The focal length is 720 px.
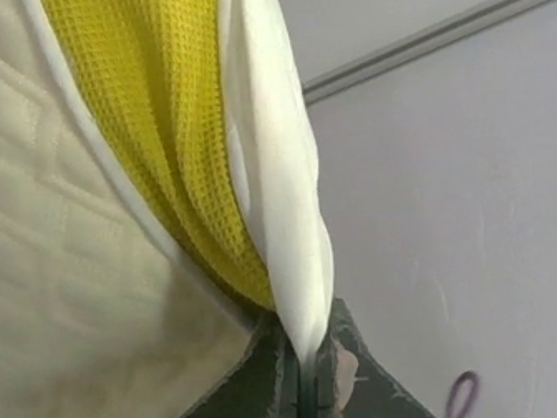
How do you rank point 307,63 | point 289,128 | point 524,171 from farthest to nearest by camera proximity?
point 307,63
point 524,171
point 289,128

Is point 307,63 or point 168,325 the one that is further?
point 307,63

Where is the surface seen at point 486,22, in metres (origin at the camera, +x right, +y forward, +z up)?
(0.283, 0.959, 0.253)

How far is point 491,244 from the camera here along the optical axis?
93.4 cm

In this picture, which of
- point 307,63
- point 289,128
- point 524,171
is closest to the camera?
point 289,128

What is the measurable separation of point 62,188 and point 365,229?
92.7 cm

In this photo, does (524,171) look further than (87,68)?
Yes

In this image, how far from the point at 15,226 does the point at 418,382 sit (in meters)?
0.903

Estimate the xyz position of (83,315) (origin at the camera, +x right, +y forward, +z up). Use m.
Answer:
(-0.037, 0.140, -0.021)

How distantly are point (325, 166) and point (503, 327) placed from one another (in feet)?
1.170

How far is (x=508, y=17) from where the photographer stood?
94.3cm

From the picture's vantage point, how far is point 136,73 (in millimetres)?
129

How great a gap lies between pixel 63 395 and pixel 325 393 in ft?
0.252

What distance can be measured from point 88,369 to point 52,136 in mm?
47

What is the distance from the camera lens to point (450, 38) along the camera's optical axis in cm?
98.6

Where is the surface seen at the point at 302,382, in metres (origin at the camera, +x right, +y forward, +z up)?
(0.003, 0.099, -0.024)

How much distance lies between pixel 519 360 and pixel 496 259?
13.3cm

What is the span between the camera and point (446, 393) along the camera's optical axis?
0.950 m

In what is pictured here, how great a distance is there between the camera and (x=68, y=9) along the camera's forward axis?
12.7cm

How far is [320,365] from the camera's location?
10.2cm

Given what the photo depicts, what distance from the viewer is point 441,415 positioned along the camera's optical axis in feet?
3.120

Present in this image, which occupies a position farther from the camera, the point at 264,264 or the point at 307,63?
the point at 307,63

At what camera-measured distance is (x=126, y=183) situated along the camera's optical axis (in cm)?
13.1
